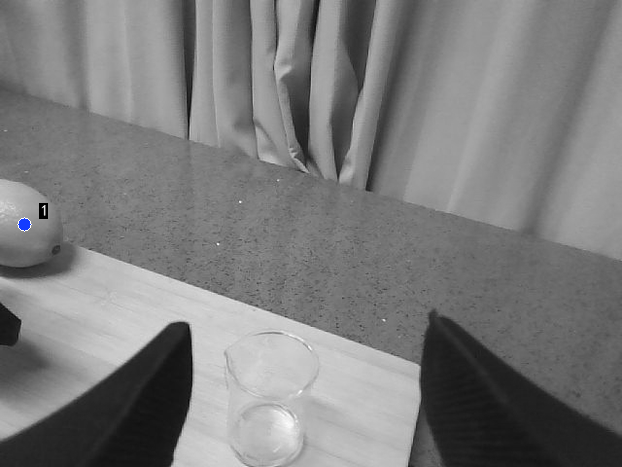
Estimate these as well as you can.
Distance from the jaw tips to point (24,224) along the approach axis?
24.0 centimeters
